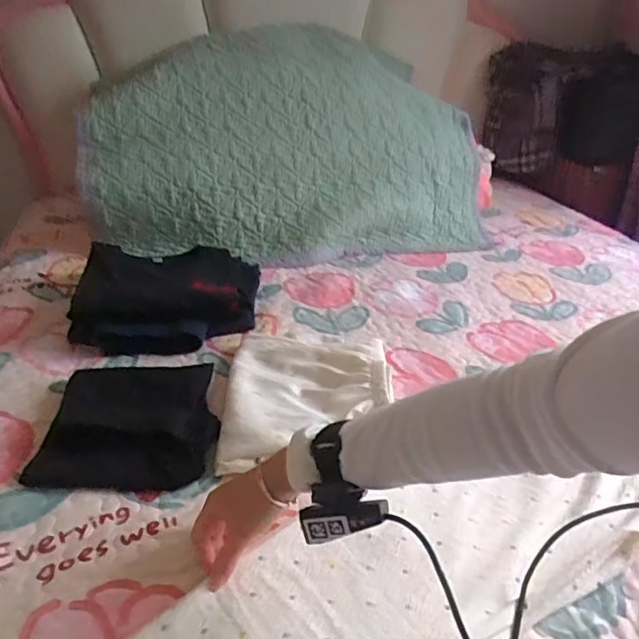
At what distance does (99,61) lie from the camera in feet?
4.330

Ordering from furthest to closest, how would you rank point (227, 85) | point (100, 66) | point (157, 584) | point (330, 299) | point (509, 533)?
point (100, 66), point (227, 85), point (330, 299), point (509, 533), point (157, 584)

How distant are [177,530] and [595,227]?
1.287 meters

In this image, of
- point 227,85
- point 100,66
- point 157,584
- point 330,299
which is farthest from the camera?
point 100,66

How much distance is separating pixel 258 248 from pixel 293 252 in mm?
75

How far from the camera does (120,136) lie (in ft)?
3.281

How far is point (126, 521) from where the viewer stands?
53.4 cm

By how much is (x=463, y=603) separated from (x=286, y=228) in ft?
2.575

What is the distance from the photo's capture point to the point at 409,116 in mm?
1148

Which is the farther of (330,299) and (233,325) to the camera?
(330,299)

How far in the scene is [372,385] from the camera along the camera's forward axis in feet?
2.267

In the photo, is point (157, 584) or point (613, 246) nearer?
point (157, 584)

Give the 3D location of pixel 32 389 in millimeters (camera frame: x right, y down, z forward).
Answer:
(-397, 96, 712)

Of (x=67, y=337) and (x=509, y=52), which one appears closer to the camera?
(x=67, y=337)

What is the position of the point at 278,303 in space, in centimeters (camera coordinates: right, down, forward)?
(-7.6, -2.9, 94.0)

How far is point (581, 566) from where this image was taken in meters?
0.495

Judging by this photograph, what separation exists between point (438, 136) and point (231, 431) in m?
0.875

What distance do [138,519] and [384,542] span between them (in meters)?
0.254

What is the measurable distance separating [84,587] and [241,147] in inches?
32.60

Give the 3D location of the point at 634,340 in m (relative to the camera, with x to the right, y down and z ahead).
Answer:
(0.168, 0.011, 0.274)

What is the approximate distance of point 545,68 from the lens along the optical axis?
1.476m

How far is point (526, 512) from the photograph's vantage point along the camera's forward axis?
549mm

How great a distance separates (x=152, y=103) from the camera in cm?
102.1
